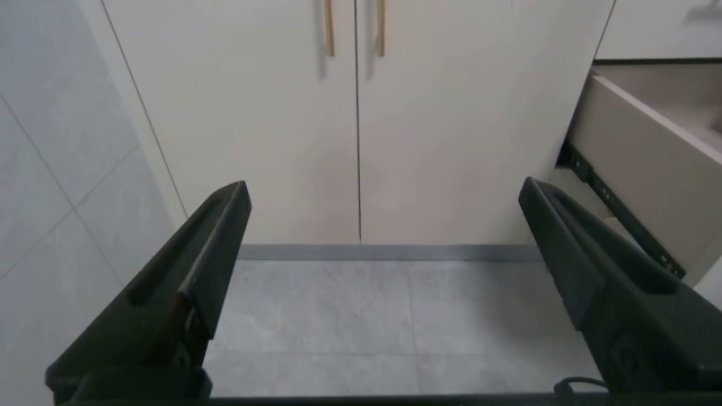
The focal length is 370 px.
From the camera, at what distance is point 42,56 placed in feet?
1.661

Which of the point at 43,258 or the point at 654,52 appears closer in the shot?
the point at 43,258

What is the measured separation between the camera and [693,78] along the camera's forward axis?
644mm

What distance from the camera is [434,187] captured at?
80.3 centimetres

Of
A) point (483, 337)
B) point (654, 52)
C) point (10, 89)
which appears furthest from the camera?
point (483, 337)

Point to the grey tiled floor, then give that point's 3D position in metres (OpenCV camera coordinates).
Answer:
(384, 327), at (0.064, 0.283, 0.861)

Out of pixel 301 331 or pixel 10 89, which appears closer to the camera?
pixel 10 89

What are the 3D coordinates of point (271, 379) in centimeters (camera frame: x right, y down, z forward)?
(-18.1, 36.2, 76.6)

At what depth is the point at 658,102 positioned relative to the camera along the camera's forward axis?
67.3cm

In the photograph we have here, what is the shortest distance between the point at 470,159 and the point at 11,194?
2.454ft

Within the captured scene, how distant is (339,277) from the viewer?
0.980 metres

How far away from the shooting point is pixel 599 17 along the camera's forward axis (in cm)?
57.6

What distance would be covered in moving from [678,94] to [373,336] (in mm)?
783

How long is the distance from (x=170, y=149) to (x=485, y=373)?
810mm

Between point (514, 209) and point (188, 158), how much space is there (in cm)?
72.6

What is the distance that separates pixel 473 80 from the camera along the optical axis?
645 mm

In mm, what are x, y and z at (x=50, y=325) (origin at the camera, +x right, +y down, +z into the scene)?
(-445, 170, 520)

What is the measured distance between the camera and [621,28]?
58.8 centimetres
